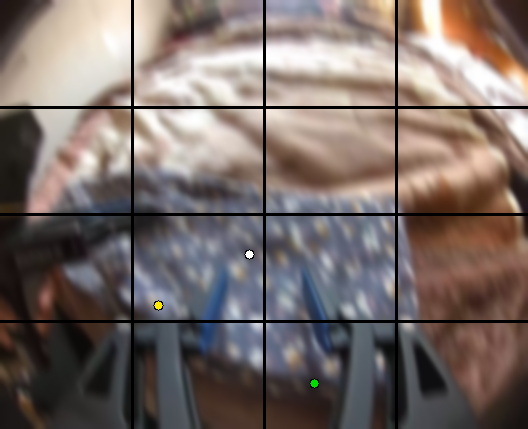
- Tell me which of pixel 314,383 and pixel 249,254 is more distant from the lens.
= pixel 249,254
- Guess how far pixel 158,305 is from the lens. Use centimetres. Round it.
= 13
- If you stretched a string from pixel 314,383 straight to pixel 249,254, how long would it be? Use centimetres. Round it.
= 10
